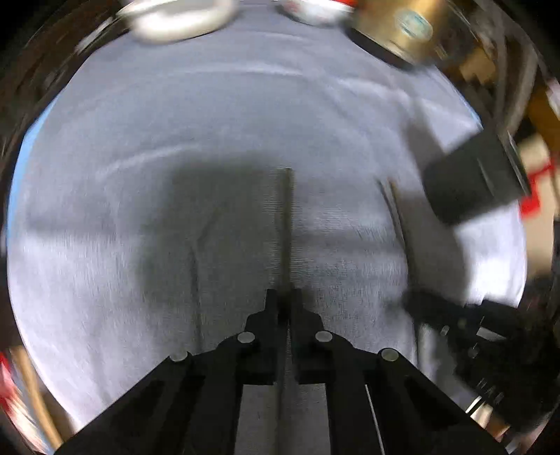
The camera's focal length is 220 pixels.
[INFO] depth to pixel (132,321): 11.1 centimeters
[INFO] pixel (303,282) range from camera: 13.4 centimeters
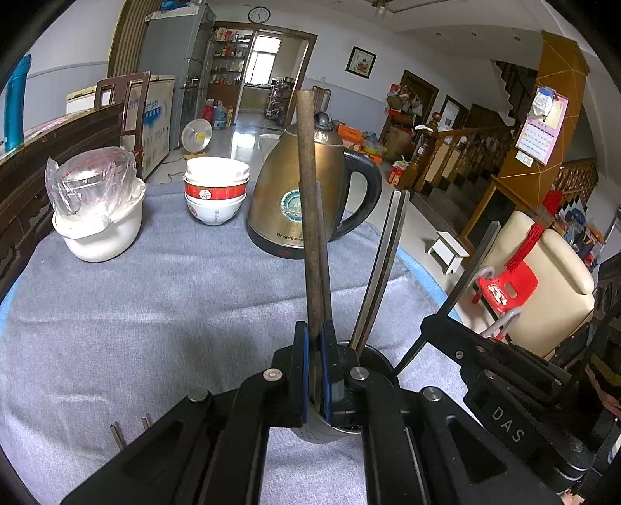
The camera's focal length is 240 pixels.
[INFO] depth to pixel (117,346): 20.6 centimeters
[INFO] pixel (338,245) range from camera: 47.6 centimeters
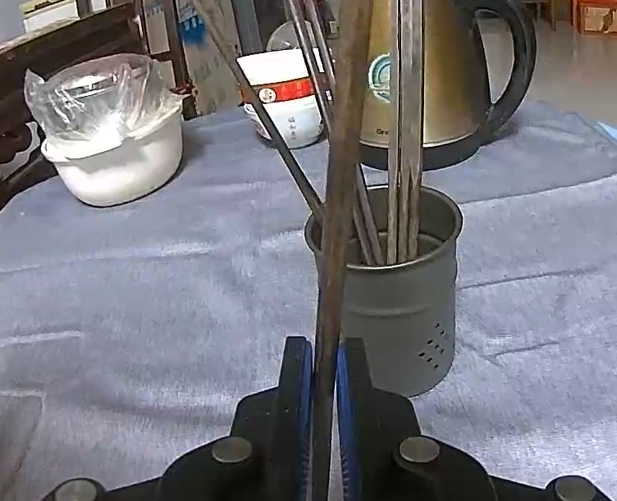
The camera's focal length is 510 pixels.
[INFO] depth to pixel (396,282): 23.5 centimeters
[INFO] pixel (223,93) range from camera: 237.7 centimeters
